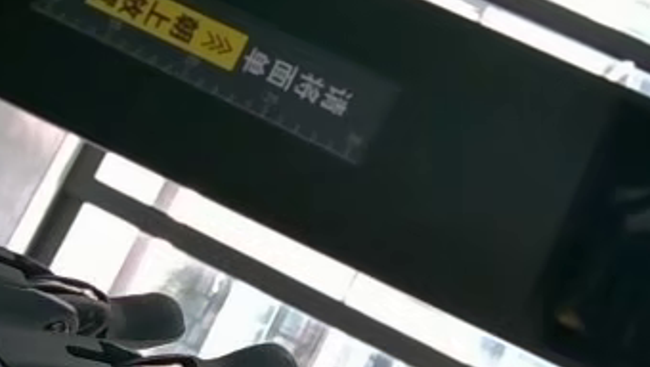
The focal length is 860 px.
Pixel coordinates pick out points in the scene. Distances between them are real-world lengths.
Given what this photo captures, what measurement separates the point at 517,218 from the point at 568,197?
1.19 inches

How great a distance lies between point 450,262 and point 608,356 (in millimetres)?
96

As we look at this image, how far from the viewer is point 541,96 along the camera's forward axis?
0.47 meters

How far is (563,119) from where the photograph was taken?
473mm

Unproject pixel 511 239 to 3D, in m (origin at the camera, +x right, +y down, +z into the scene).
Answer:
(0.099, 0.030, 0.464)

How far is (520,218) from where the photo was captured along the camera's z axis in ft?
1.53

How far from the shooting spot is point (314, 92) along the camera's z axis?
47.1 cm

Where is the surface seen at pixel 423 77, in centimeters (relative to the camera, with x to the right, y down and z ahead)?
(5.3, -5.9, 47.4)

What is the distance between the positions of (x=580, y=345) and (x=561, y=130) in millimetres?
115

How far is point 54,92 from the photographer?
0.47 metres

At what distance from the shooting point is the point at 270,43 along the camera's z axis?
0.47 m

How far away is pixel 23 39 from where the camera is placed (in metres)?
0.47

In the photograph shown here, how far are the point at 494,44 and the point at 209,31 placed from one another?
0.16m

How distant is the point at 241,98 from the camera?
0.47m

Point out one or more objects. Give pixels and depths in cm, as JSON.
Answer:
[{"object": "black post", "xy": [524, 186], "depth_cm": 46.7}]
